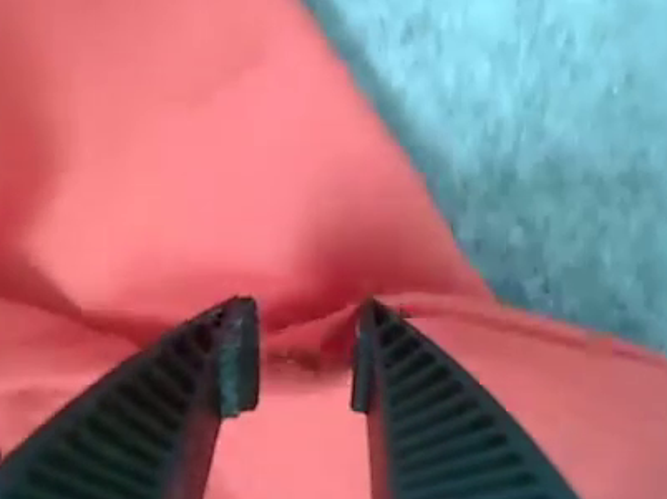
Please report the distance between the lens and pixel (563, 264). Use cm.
16.6 centimeters
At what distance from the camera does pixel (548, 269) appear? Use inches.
6.6 inches
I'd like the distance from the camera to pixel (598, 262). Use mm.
166 millimeters
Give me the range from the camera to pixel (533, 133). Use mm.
151 millimeters
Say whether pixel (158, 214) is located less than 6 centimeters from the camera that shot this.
no
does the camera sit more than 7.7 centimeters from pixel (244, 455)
yes
